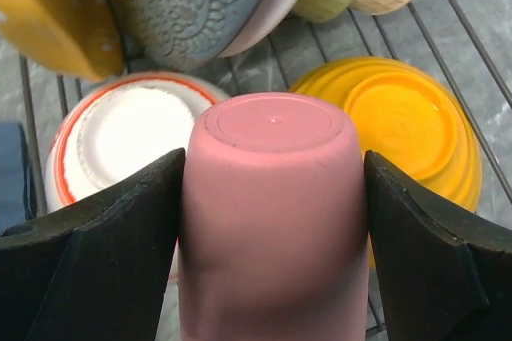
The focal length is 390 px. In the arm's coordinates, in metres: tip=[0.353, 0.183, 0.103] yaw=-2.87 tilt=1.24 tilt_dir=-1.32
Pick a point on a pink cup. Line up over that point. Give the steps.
Pink cup: pixel (274, 280)
Going straight down, the gripper lands at: (273, 161)
Gap right in the picture ≈ 0.000 m
Gap up in the picture ≈ -0.041 m
Picture right, in the arm's axes = (cos(yaw), sin(yaw)) = (cos(-2.87), sin(-2.87)) = (-0.963, -0.268)
Picture up, in the arm's axes = (-sin(yaw), cos(yaw)) = (0.268, -0.963)
Move = gap right × picture right + gap up × picture up = 0.000 × (-0.963, -0.268) + (-0.041) × (0.268, -0.963) = (-0.011, 0.039) m
New position = tip + move = (0.353, 0.183) + (-0.011, 0.039) = (0.342, 0.222) m
Length of the move = √((-0.011)² + 0.039²) = 0.041 m
Already lined up (within 0.02 m)? 0.041 ≥ 0.02, so no
